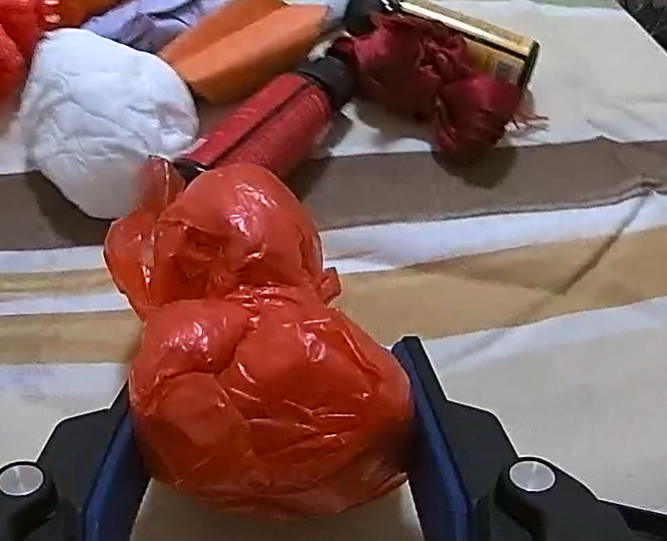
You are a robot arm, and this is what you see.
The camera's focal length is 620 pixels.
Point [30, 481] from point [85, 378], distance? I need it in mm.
I get 61 millimeters.
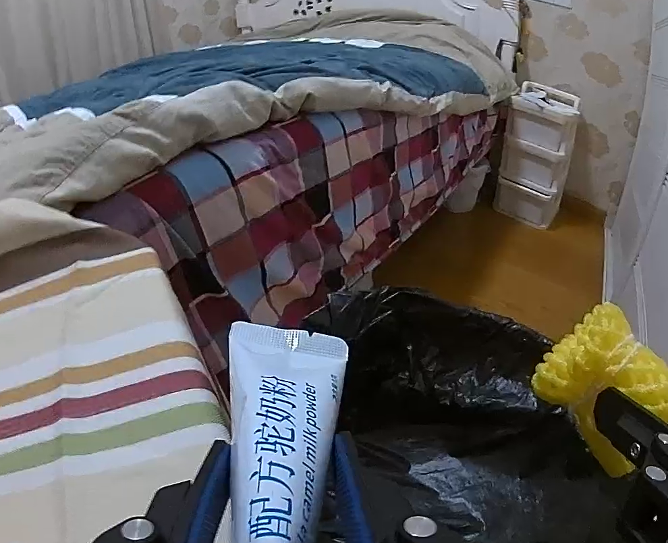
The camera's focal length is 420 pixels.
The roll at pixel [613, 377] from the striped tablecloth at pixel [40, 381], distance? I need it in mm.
I get 254 millimeters.
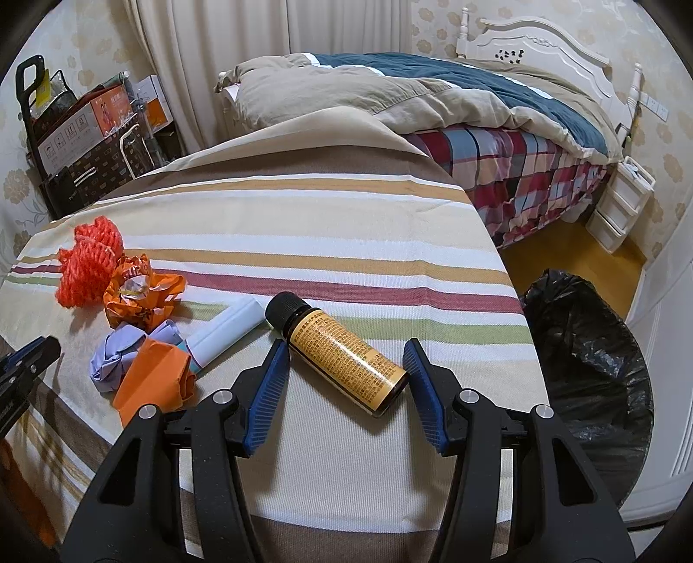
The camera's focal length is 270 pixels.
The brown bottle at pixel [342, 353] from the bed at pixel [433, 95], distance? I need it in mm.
I get 387 millimeters.
